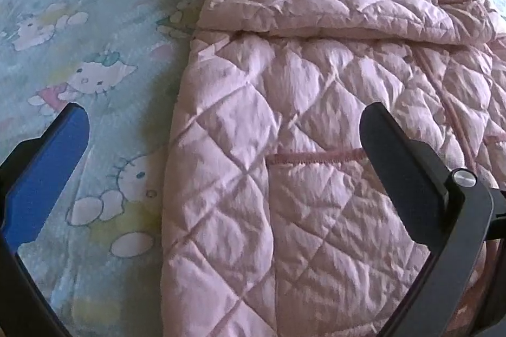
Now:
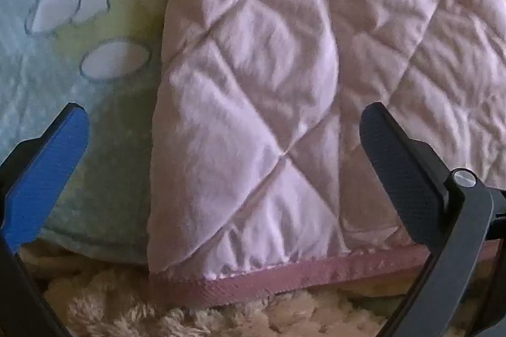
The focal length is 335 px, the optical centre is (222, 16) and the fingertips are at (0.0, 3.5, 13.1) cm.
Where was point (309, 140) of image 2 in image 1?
[255, 290]
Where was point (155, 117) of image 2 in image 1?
[162, 283]
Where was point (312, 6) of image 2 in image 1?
[256, 212]
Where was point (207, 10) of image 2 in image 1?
[188, 221]
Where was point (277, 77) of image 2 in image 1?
[232, 258]
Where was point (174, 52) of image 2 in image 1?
[170, 246]
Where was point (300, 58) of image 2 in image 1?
[247, 246]
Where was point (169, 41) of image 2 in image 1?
[166, 238]
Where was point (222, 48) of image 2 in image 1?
[198, 244]
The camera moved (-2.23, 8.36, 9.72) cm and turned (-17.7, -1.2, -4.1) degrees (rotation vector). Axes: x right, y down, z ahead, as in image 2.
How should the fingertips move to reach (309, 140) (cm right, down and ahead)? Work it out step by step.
Match in image 1: (255, 290)
Lens distortion: noticeable, but triangulation still works here
Corrected for the turn = (255, 290) rotated by (17.7, 1.2, 4.1) degrees = (243, 150)
Disparity in x = 243 − 309 = -66 px
Pixels from centre = 243 − 222 = 21 px
Depth = (focal length × move right − pixels from centre × move ahead) / disparity = (335 × (-2.23) − 21 × 9.72) / (-66) = (-747.05 − 204.12) / (-66) = -951.17 / (-66) = 14.4 cm
Right of the camera ≈ 4.1 cm
Down from the camera ≈ 5.8 cm
From the fingertips = (right, down, depth) − fingertips = (4.1, 5.8, 14.4) − (0.0, 3.5, 13.1) = (4.1, 2.3, 1.3) cm
Between the fingers? no
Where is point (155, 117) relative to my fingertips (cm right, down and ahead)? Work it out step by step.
Match in image 1: (162, 283)
Lens distortion: too large to triangulate
Depth ≈ 13.8 cm
Right of the camera ≈ -2.9 cm
Down from the camera ≈ 4.4 cm
From the fingertips = (right, down, depth) − fingertips = (-2.9, 4.4, 13.8) − (0.0, 3.5, 13.1) = (-2.9, 0.9, 0.7) cm
Between the fingers? maybe
